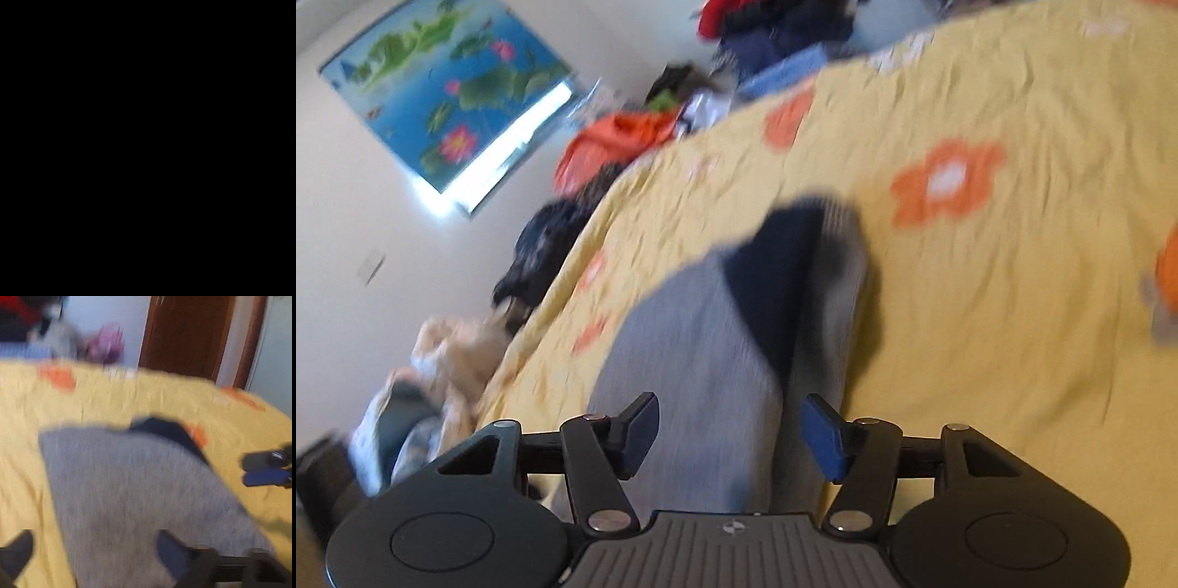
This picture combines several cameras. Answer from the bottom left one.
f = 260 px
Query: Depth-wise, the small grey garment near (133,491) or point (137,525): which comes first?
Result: Between the small grey garment near (133,491) and point (137,525), the one closer to the camera is point (137,525).
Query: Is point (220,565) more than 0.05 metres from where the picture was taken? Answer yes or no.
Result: Yes.
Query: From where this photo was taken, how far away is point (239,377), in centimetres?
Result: The range from the camera to point (239,377) is 155.9 centimetres.
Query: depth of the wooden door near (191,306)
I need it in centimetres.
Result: Relative to the camera, the wooden door near (191,306) sits at a depth of 227.1 centimetres.
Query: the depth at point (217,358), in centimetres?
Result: Seen from the camera, point (217,358) lies at a depth of 264.0 centimetres.
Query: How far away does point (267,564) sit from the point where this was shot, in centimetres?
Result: The distance from the camera to point (267,564) is 8.3 centimetres.
